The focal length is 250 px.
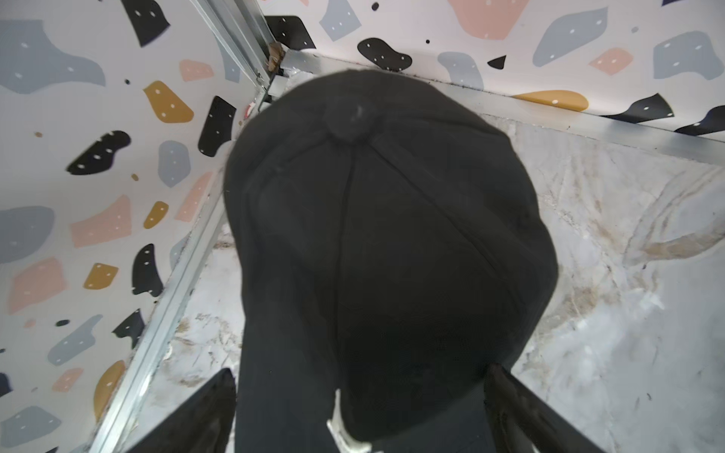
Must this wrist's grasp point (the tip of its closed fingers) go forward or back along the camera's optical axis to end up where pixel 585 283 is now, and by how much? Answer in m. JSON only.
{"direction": "forward", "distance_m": 0.061}

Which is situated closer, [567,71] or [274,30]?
[567,71]

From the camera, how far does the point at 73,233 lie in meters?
0.185

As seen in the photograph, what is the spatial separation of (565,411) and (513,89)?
0.213m

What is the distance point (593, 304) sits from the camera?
0.502ft

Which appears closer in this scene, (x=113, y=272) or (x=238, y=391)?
(x=238, y=391)

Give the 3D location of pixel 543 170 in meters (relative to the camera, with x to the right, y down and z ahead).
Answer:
(0.130, -0.043, 0.176)

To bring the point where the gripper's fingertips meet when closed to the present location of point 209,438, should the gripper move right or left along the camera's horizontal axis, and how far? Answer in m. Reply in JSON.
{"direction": "left", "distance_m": 0.046}

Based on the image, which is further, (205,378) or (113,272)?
(113,272)

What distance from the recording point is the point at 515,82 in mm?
198

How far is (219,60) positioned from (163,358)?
252mm

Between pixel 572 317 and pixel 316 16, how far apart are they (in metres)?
0.284

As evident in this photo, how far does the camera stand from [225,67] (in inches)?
9.88

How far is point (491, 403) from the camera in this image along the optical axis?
0.088 m

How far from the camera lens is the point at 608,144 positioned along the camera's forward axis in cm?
17.2

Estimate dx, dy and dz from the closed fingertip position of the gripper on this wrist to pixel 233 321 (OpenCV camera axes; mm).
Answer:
(-94, 10, 95)

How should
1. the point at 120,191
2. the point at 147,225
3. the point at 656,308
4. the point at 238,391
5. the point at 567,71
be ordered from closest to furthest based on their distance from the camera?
the point at 238,391
the point at 656,308
the point at 567,71
the point at 120,191
the point at 147,225

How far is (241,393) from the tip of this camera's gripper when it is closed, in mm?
56

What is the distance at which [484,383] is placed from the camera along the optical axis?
0.298ft

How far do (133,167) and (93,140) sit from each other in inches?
1.19

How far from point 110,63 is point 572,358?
349mm

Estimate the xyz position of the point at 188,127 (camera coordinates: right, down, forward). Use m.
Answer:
(-0.159, -0.096, 0.237)

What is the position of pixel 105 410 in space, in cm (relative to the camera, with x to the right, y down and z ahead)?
(-24.3, 15.7, 24.2)

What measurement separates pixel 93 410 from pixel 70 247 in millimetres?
155

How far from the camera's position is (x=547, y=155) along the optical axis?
0.585 ft

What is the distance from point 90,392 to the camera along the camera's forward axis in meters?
0.226

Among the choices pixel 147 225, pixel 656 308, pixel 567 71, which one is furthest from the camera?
pixel 147 225
